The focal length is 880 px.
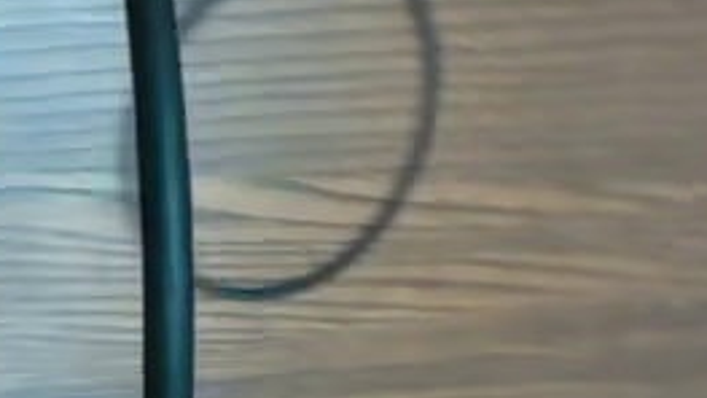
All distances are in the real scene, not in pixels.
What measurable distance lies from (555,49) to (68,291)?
22.0 cm

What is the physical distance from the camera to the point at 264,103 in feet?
1.024

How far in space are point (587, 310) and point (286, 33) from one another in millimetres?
188

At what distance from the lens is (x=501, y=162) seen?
0.371 metres

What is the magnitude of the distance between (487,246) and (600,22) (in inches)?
4.16

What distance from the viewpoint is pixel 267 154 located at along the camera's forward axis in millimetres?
315

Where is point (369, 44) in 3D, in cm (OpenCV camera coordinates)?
(0.5, -5.8, 33.1)

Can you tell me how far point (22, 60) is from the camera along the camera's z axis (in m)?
0.265

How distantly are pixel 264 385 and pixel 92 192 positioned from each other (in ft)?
0.327

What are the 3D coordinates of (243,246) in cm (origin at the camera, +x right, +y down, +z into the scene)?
(-4.1, 1.7, 31.5)

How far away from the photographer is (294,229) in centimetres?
32.5

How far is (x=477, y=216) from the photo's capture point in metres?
0.368

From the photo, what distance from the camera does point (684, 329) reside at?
43.8 cm

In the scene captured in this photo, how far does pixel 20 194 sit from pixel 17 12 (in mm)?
59

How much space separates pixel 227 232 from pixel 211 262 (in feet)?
0.039

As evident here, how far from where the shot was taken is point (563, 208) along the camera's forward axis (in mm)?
391

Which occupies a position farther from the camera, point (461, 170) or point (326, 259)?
point (461, 170)

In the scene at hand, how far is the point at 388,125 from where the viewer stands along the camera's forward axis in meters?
0.340

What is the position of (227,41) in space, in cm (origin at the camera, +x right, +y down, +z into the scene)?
(-4.5, -5.5, 30.2)
